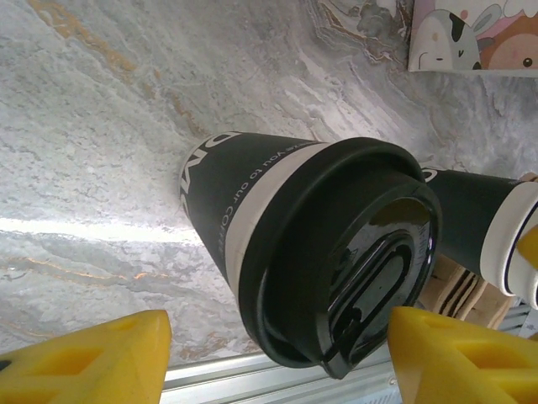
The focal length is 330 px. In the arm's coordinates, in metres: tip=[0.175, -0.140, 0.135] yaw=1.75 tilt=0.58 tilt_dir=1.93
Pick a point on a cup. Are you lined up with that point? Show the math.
Cup: at (318, 231)
Spot straight below the gripper: (267, 315)
Gap right in the picture ≈ 0.014 m
Gap up in the picture ≈ 0.025 m
Picture right, in the arm's axes = (cos(yaw), sin(yaw)) = (cos(1.75), sin(1.75)) = (-0.178, 0.984)
Picture up, in the arm's axes = (-sin(yaw), cos(yaw)) = (-0.984, -0.178)
Move = gap right × picture right + gap up × picture up = 0.014 × (-0.178, 0.984) + 0.025 × (-0.984, -0.178) = (-0.027, 0.009) m
New position = tip + move = (0.175, -0.140) + (-0.027, 0.009) = (0.148, -0.131) m
Length of the move = √((-0.027)² + 0.009²) = 0.028 m
Lined up (within 0.02 m)? 0.028 ≥ 0.02, so no
